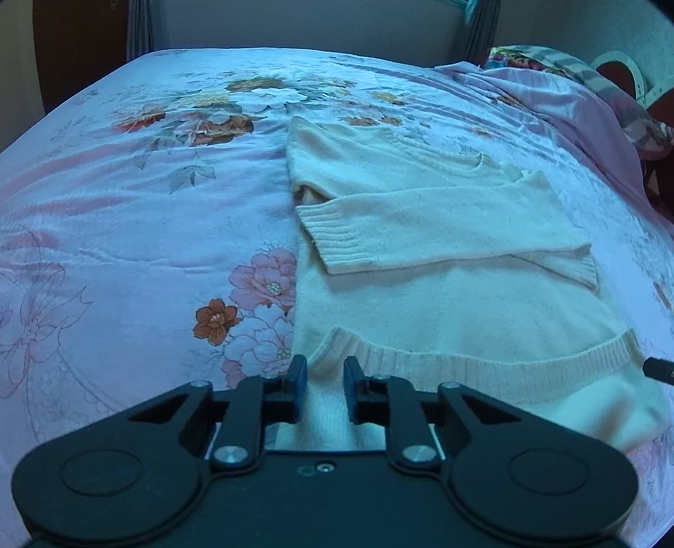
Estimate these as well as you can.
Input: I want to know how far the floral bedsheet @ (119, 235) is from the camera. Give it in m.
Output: 0.232 meters
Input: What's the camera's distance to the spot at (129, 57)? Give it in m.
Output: 1.200 meters
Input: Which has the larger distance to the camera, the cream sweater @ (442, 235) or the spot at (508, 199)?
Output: the spot at (508, 199)
